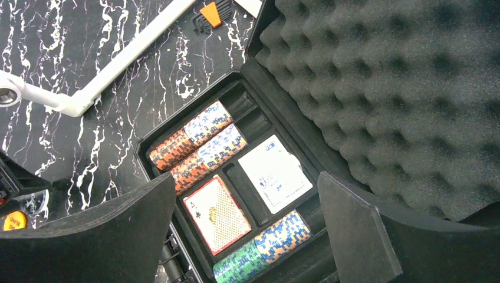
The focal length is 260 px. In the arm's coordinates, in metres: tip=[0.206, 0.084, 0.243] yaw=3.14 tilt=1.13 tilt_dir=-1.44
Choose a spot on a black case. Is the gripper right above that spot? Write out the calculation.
Black case: pixel (261, 105)
Spot straight below the gripper: (288, 192)
Offset right in the picture ≈ -0.031 m
Offset up in the picture ≈ 0.122 m
Picture right, in the arm's axes = (cos(yaw), sin(yaw)) = (cos(3.14), sin(3.14)) = (-1.000, 0.002)
Picture up, in the arm's axes = (-sin(yaw), cos(yaw)) = (-0.002, -1.000)
Move = offset right * picture right + offset up * picture up = -0.031 * (-1.000, 0.002) + 0.122 * (-0.002, -1.000) = (0.031, -0.122) m
Target = tip + move = (0.206, 0.084) + (0.031, -0.122) = (0.237, -0.038) m
Length of the move = sqrt(0.031^2 + (-0.122)^2) = 0.126 m
Lined up (within 0.02 m)? 0.126 >= 0.02, so no
